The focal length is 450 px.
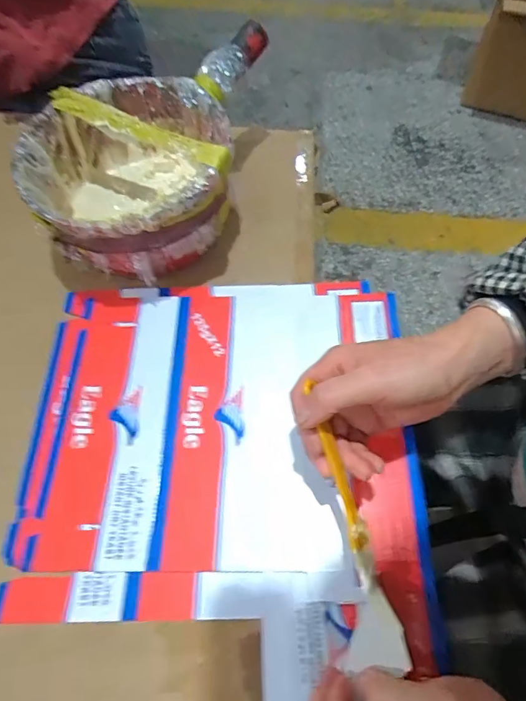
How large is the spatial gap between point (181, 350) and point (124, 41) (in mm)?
565

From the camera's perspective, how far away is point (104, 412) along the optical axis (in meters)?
0.384

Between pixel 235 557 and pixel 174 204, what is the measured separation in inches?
10.84

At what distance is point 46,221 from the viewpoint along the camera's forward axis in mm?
375

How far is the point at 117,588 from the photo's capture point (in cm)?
31.8

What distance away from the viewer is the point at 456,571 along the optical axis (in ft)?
1.274

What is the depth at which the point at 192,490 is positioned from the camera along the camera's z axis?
0.347 m

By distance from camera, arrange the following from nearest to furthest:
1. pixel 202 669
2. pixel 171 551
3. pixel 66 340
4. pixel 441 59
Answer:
pixel 202 669
pixel 171 551
pixel 66 340
pixel 441 59

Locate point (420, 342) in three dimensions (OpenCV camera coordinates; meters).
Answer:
(0.104, -0.006, 0.292)

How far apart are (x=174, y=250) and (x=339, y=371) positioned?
0.207 m

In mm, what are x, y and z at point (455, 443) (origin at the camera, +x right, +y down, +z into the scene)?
(167, 81, 380)

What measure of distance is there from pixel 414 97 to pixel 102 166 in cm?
195.2

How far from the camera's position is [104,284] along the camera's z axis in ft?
1.449

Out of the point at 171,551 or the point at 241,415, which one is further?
the point at 241,415

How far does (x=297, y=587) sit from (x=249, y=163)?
0.454 meters

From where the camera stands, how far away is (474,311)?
0.302 metres

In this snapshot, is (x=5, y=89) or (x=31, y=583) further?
(x=5, y=89)

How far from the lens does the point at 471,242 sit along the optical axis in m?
1.545

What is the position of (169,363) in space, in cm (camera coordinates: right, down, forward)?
(-8.3, 1.1, 40.3)

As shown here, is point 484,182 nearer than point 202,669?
No

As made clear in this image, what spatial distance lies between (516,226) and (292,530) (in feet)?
5.281

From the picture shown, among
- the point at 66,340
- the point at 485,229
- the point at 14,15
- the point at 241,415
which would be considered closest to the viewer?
the point at 241,415

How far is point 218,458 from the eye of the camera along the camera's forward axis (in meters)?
0.359
